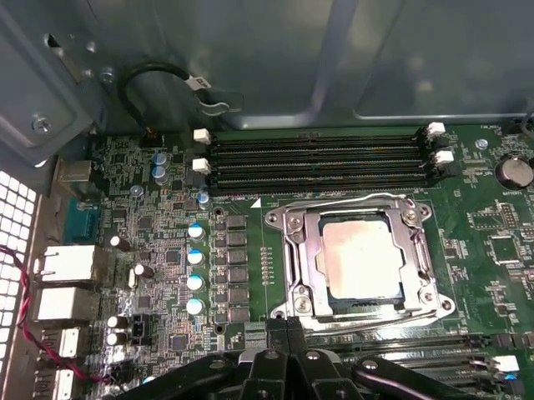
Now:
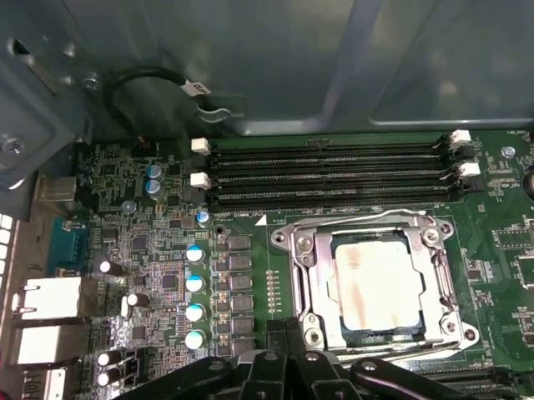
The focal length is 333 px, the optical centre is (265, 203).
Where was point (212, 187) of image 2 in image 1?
[212, 171]
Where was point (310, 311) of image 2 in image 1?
[300, 282]
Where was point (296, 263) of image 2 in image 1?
[287, 240]
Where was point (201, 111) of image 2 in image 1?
[202, 104]
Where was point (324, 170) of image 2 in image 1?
[313, 159]
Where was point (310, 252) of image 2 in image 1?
[300, 230]
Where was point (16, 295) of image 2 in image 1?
[37, 260]
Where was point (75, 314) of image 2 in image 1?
[89, 277]
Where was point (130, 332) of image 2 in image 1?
[136, 301]
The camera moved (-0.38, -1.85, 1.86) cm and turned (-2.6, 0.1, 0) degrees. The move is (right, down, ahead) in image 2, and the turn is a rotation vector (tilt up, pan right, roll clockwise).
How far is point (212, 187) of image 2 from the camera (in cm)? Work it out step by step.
Same point in image 1: (212, 171)
Lens distortion: small
Without the rotation = (212, 171) rotated by (2.6, -0.1, 0) degrees = (211, 156)
Shift in y = 156 - 187 = -31 px
Pixels from centre = 156 - 203 = -47 px
Depth = (focal length × move down - pixels from centre × move ahead) / shift = (333 × (-1.85) - (-47) × 1.86) / (-31) = (-616.05 - (-87.42)) / (-31) = -528.63 / (-31) = 17.1 cm
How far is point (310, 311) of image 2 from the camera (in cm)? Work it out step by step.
Same point in image 1: (300, 282)
Lens distortion: small
Without the rotation = (300, 282) rotated by (2.6, -0.1, 0) degrees = (299, 266)
Shift in y = 266 - 311 = -45 px
Pixels from centre = 266 - 203 = 63 px
Depth = (focal length × move down - pixels from centre × move ahead) / shift = (333 × (-1.85) - 63 × 1.86) / (-45) = (-616.05 - 117.18) / (-45) = -733.23 / (-45) = 16.3 cm
